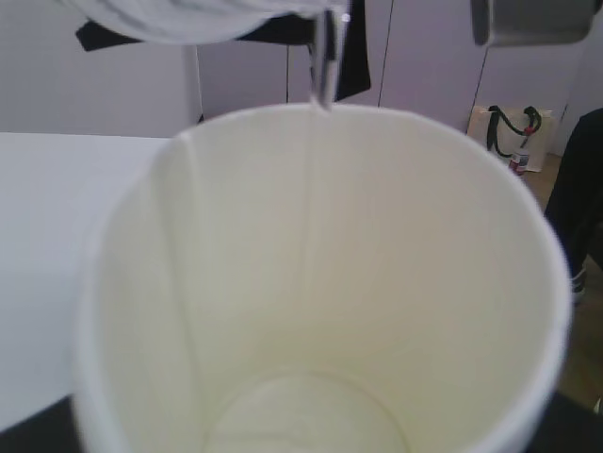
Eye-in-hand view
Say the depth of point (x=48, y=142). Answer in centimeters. approximately 46.0 centimeters
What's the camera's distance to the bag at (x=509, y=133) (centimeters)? approximately 206.1 centimeters
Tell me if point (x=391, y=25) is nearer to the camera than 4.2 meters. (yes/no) yes
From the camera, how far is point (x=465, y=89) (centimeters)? approximately 196.0 centimeters
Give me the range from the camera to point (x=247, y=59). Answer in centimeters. approximately 192.8 centimeters
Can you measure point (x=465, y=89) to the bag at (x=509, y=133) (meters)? approximately 0.300 meters
